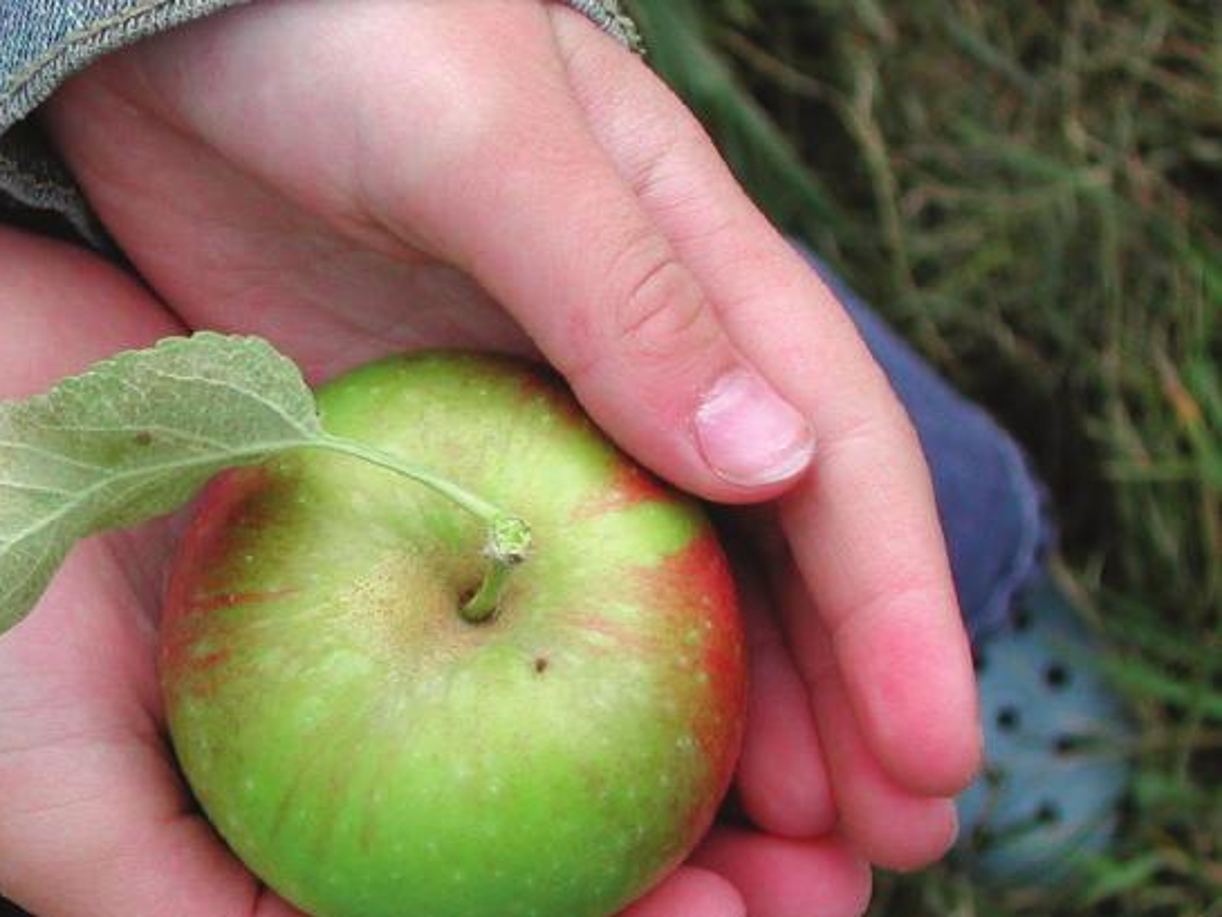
> 9.2cm of clearance, enough for the green apple at pixel column 436, row 693?
yes
> Work out how far the green apple at pixel column 436, row 693 is from the camera's viewpoint. No need to be exact. Tell me briefly.
The green apple at pixel column 436, row 693 sits about 33cm away.
